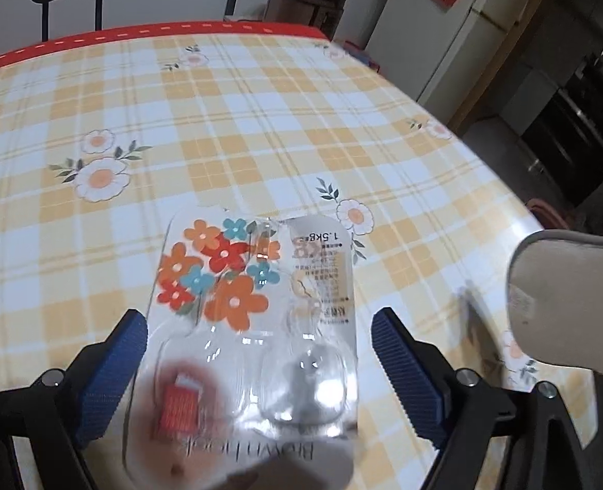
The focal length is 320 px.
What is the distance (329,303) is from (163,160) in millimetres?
145

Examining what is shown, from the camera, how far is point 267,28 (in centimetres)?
36.6

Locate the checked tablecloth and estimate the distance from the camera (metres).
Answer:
(209, 115), 0.236 metres

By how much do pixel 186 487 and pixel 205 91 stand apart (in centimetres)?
29.1

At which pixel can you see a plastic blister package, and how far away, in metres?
[245,342], 0.152 metres

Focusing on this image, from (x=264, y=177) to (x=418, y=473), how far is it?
0.223 m

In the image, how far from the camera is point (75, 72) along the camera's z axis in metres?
0.217

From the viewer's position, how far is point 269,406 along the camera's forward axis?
139mm

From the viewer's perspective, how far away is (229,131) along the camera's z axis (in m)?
0.232

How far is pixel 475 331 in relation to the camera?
21.2cm

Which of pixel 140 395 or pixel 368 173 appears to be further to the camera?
pixel 368 173

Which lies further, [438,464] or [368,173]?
[368,173]

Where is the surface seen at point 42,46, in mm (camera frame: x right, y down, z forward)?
(-300, -237, 226)

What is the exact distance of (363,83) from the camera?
0.336m

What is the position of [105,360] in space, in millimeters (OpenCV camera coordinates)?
(-53, 33, 72)

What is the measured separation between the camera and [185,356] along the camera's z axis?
0.452 feet

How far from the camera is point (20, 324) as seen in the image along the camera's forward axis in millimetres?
116

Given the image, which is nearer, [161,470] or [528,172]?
[161,470]
